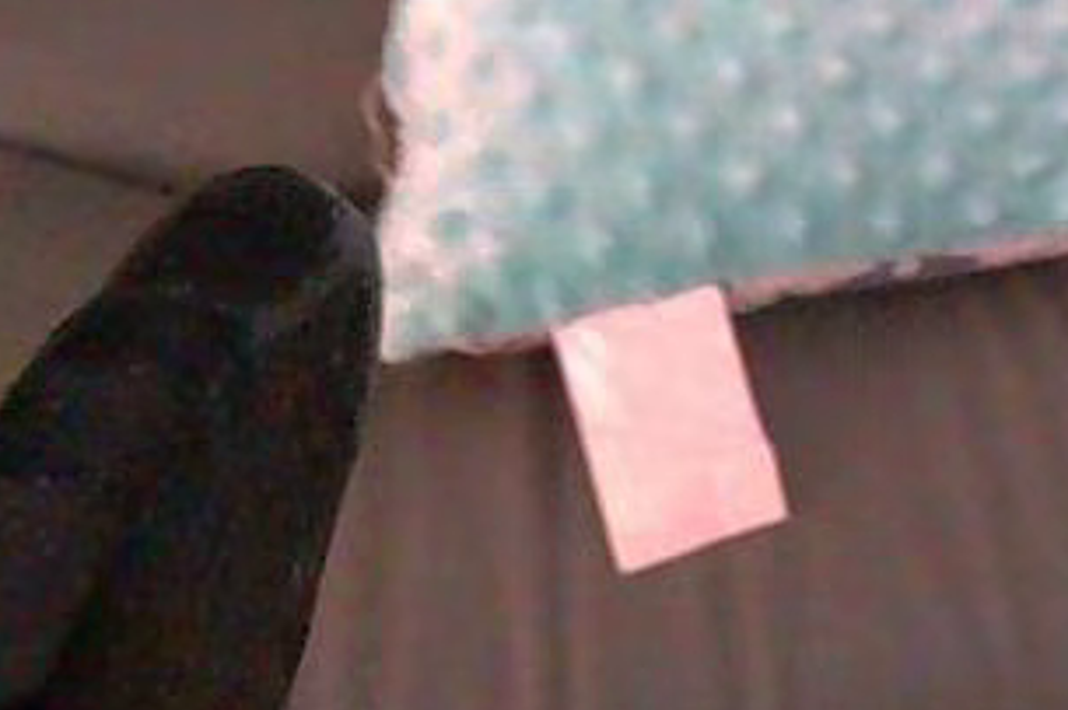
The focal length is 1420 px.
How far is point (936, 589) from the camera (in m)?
0.383
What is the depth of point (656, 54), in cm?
37.8
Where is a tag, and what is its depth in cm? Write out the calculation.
Location: (674, 442)
Opposite edges: (636, 306), (705, 545)
Apparent span = √((705 - 636)² + (545 - 306)²) = 249 px
Physical span ≈ 6.6 cm
Depth = focal length · physical span / apparent span = 1420 · 6.6 / 249 = 37.6 cm
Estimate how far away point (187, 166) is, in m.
0.459
